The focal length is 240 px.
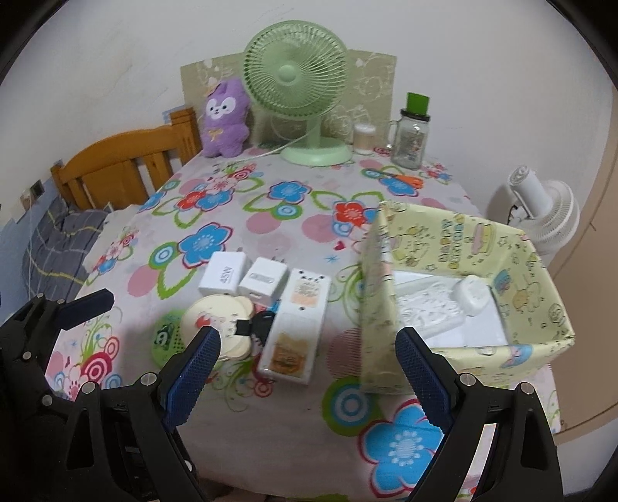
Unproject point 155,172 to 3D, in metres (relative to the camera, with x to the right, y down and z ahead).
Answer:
(-0.536, -0.326, 0.670)

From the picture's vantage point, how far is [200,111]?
0.553 metres

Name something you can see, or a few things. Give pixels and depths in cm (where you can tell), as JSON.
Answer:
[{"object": "worktop", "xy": [270, 405], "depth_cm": 18.1}, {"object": "box", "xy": [501, 371]}]

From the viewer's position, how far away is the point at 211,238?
1.090ft

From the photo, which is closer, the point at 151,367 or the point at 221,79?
the point at 151,367

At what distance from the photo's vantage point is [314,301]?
234 mm

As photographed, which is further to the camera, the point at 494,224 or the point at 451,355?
the point at 494,224

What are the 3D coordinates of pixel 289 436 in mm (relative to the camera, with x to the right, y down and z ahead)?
(-15, 145, 162)

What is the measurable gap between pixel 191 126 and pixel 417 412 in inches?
31.31

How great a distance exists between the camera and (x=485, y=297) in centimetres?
21.8

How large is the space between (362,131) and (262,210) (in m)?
0.348

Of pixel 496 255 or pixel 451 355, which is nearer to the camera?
pixel 451 355

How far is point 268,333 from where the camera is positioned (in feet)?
0.755

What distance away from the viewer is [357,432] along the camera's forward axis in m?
0.162

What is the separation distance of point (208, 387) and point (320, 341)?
0.391ft

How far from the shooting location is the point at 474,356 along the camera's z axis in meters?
0.107

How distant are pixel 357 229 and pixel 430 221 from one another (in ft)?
0.451

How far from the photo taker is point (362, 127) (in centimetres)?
51.1
